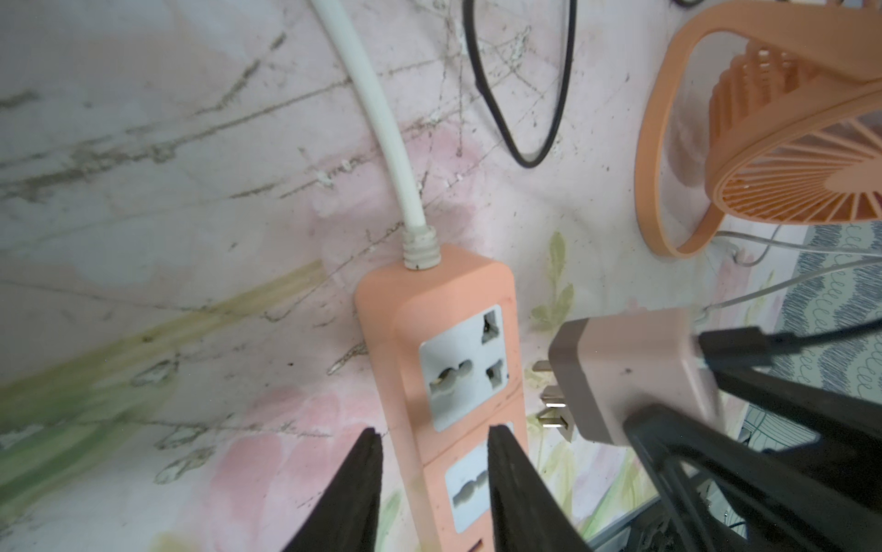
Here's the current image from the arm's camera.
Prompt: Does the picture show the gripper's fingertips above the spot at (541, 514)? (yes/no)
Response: Yes

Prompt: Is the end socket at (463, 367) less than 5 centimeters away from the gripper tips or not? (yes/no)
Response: Yes

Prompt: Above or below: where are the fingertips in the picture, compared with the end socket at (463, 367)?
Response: Below

